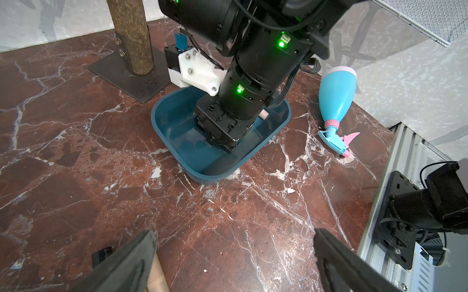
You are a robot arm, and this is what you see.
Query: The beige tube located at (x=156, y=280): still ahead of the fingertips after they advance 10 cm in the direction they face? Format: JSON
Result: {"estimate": false}
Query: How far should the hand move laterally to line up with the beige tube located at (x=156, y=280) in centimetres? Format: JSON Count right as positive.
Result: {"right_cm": -9.2}
